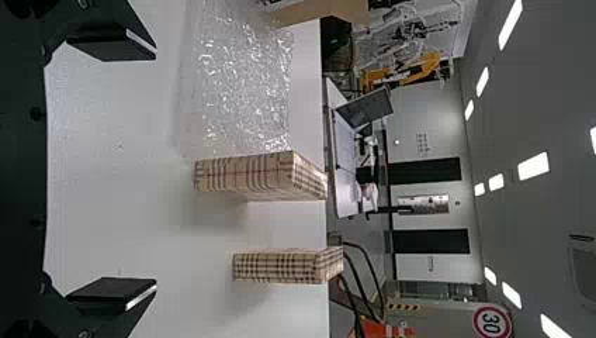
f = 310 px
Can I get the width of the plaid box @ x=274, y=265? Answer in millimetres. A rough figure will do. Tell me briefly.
roughly 34 mm
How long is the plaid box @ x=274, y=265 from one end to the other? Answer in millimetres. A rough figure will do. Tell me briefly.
Roughly 129 mm at its longest.
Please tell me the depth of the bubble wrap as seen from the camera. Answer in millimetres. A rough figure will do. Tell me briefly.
Estimated at 364 mm.
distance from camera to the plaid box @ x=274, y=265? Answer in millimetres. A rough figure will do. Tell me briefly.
Around 321 mm.
